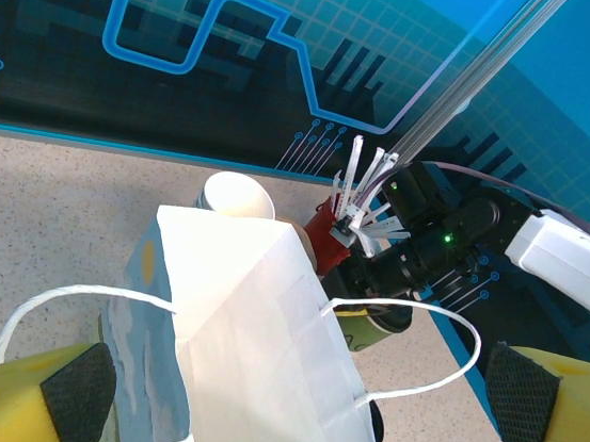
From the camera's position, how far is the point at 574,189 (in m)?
0.71

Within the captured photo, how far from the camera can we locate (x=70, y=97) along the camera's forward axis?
59.5cm

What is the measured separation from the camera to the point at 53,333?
441mm

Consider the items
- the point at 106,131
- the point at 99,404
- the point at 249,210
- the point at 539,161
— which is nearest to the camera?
the point at 99,404

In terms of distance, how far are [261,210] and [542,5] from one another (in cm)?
66.9

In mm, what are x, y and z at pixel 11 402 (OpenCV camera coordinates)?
(-44, 28, 64)

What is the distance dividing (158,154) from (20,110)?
20.6cm

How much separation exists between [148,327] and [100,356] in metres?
0.18

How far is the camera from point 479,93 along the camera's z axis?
0.85 metres

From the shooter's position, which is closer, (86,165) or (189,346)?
(189,346)

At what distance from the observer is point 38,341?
0.43m

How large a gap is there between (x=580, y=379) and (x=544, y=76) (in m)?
0.85

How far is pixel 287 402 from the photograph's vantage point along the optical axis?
12.52 inches

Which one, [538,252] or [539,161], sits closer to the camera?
[538,252]

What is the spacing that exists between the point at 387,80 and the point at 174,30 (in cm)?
41.4

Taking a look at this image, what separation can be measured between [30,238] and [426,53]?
0.72 meters

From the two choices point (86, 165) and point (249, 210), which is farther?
point (86, 165)

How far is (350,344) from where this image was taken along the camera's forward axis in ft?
2.06

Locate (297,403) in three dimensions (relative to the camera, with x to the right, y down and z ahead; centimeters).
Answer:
(0.2, 13.5, 30.9)

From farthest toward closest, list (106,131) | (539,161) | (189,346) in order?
1. (539,161)
2. (106,131)
3. (189,346)

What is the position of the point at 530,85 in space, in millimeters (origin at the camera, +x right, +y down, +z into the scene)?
(446, -256, 776)

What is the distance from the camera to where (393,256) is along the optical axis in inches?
19.77

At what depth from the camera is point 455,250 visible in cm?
45.2
